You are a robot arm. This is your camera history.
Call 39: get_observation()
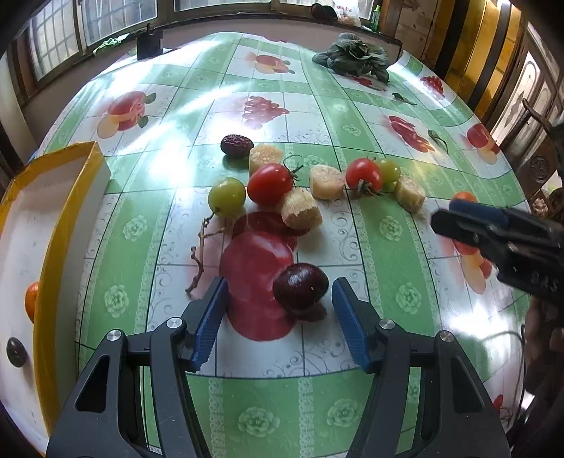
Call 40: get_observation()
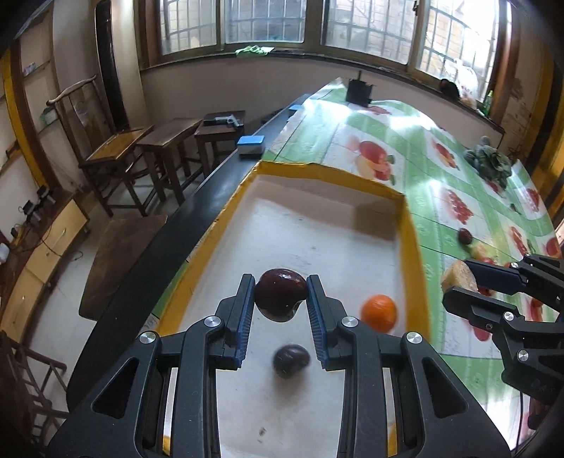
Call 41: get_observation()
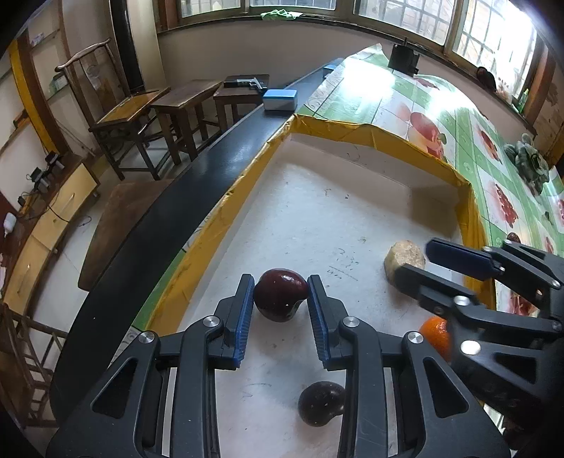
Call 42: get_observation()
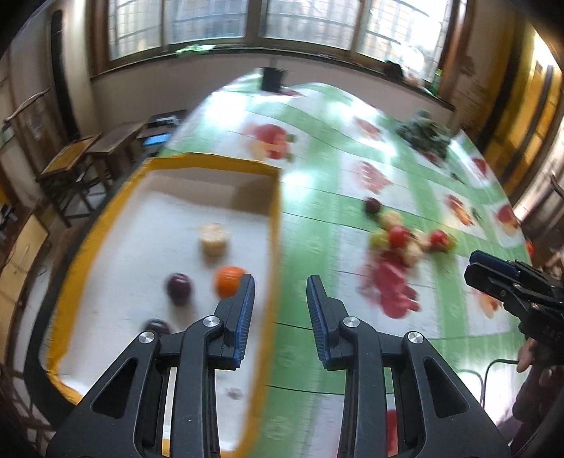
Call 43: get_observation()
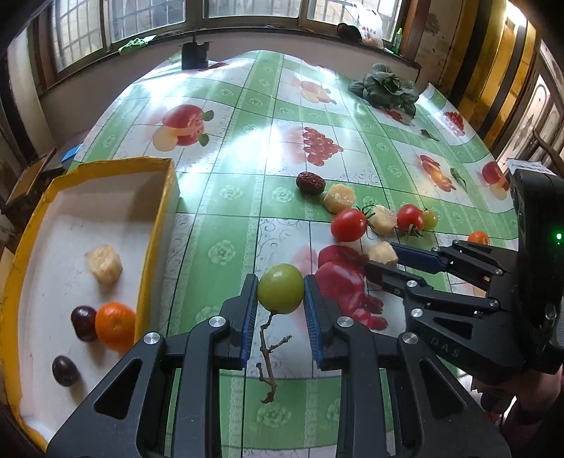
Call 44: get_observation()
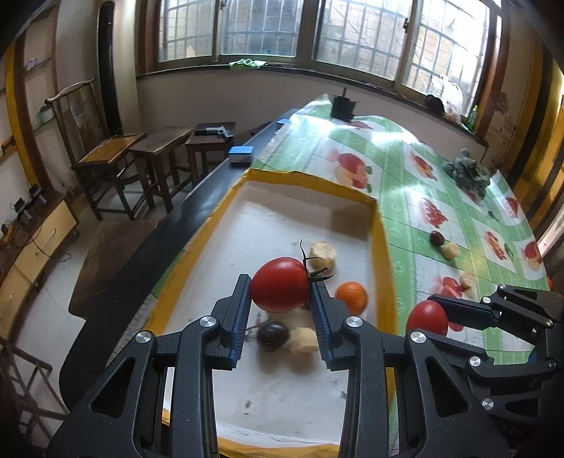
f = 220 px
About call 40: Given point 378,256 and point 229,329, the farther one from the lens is point 378,256.
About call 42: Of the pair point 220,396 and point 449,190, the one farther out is point 449,190.
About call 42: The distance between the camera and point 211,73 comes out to 1042 millimeters.
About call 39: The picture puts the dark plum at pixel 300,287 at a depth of 108 millimeters.
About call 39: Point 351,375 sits 101 millimeters from the camera.
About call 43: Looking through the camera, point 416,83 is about 978 millimeters away.
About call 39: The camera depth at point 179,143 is 195 millimeters.
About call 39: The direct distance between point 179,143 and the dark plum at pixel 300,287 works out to 186 millimeters.
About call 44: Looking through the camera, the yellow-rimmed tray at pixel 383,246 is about 222 millimeters away.
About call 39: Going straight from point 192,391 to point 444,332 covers 129 millimeters.
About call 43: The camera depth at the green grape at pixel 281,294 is 105 millimeters.
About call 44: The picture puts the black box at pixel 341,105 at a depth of 453 millimeters.
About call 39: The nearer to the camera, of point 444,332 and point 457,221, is point 444,332.
